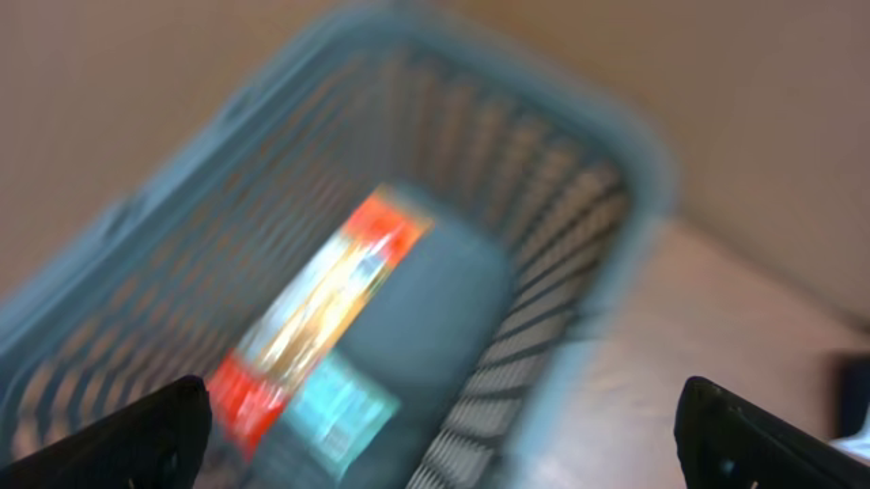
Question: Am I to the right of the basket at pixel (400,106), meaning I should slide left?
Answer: Yes.

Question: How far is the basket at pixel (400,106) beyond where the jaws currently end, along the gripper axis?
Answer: 37.8 centimetres.

